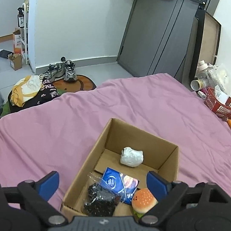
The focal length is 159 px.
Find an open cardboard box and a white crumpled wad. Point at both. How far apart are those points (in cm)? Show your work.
Open cardboard box: at (168, 162), depth ≈ 30.1 cm
White crumpled wad: at (131, 157), depth ≈ 31.2 cm
Difference in the image plane ≈ 7.5 cm
Depth difference = 31.2 - 30.1 = 1.1 cm
Straight-line distance = √(difference in the image plane² + depth difference²) = √(7.5² + 1.1²) = 7.6 cm
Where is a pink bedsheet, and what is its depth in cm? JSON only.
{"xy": [20, 146], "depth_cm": 31.2}
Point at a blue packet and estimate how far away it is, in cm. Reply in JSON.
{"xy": [120, 184], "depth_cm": 28.0}
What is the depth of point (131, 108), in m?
0.45
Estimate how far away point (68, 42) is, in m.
1.14
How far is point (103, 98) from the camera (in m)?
0.46
